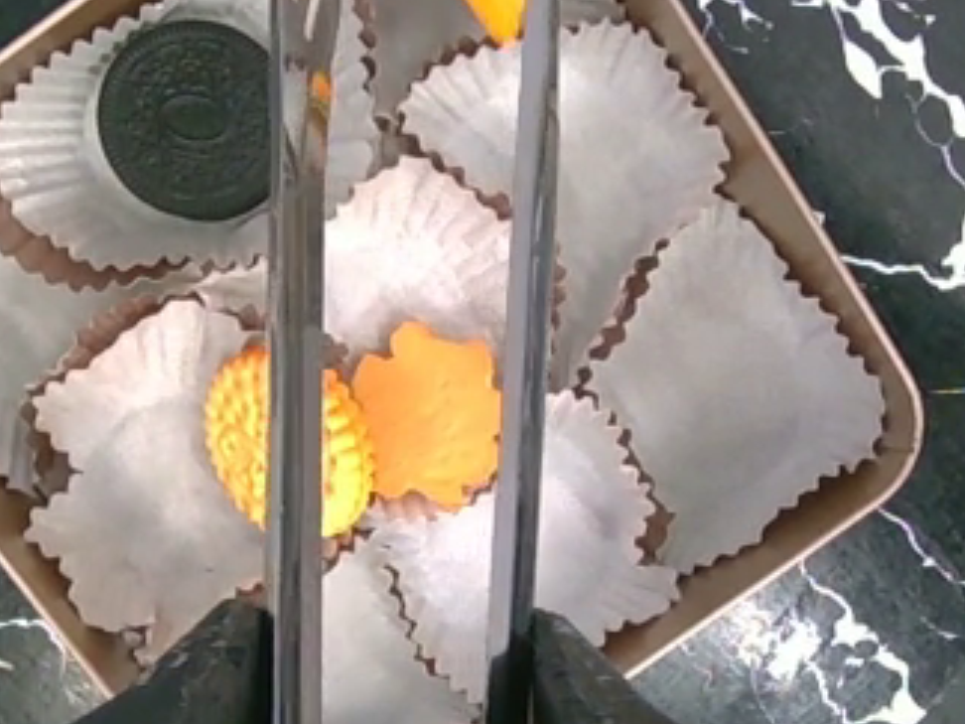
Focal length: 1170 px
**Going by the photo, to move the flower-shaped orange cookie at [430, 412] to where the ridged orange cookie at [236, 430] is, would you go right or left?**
Left

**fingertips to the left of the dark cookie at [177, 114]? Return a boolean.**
False

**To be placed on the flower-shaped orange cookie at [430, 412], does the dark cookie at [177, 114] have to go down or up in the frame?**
Down

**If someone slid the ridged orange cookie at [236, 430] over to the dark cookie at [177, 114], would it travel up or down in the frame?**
Up

